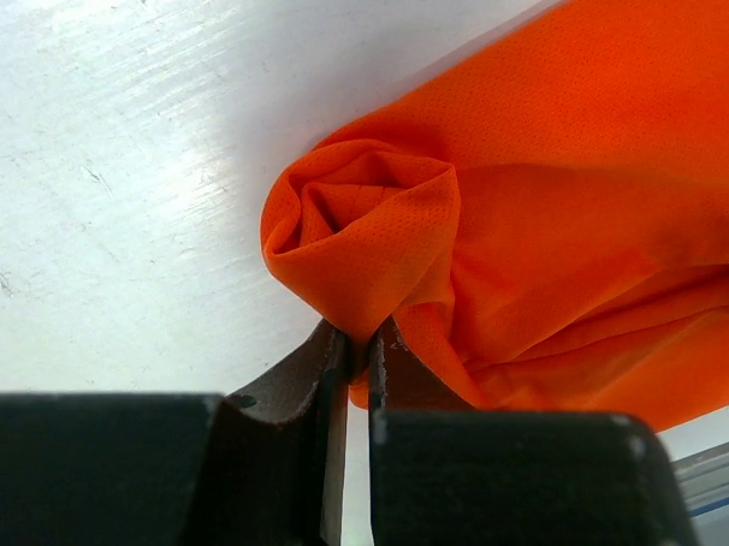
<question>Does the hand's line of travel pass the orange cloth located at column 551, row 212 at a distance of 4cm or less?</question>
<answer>no</answer>
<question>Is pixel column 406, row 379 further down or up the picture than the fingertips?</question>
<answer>down</answer>
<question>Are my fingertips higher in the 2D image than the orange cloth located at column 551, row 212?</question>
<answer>no</answer>
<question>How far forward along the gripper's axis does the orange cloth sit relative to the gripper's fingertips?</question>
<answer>3.4cm</answer>
